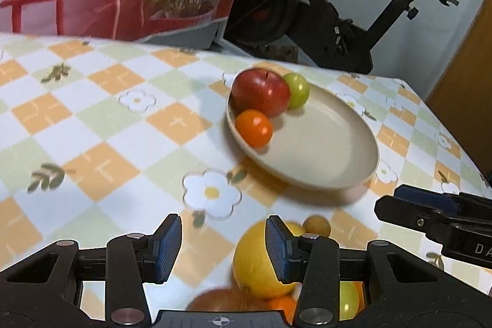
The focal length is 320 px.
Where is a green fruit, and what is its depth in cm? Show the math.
Position in the image: (297, 90)
Edge pixels: (294, 72), (300, 108)
Span in the image = sqrt((300 - 294)^2 + (108 - 72)^2) = 36 px
Physical span: about 4.7 cm
Distance from the camera = focal length * physical span / span in the image = 320 * 4.7 / 36 = 41.8 cm
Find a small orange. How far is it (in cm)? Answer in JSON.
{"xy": [254, 128], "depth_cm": 32.9}
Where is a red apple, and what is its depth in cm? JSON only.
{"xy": [260, 92], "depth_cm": 34.2}
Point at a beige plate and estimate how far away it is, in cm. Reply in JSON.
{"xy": [327, 152], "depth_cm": 37.2}
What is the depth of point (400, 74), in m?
1.335
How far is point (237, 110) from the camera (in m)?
0.367
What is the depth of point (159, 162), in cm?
30.8
